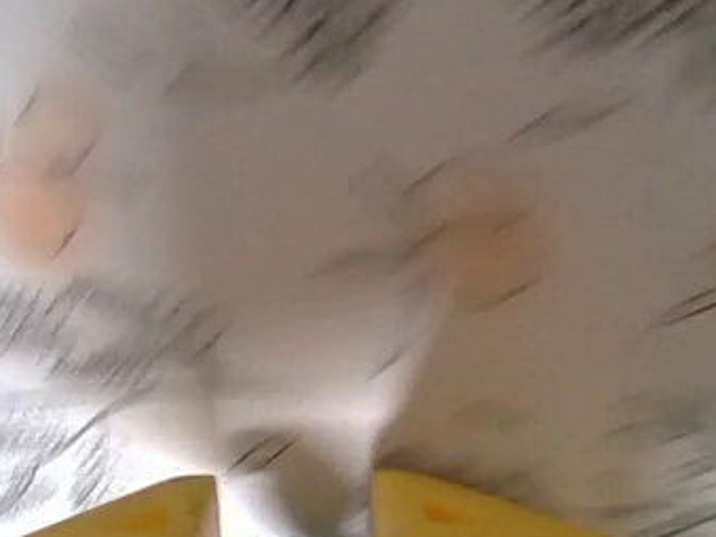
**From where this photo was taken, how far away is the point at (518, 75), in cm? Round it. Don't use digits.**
seven centimetres

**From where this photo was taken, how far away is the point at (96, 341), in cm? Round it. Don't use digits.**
nine centimetres

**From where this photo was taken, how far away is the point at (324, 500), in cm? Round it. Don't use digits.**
ten centimetres

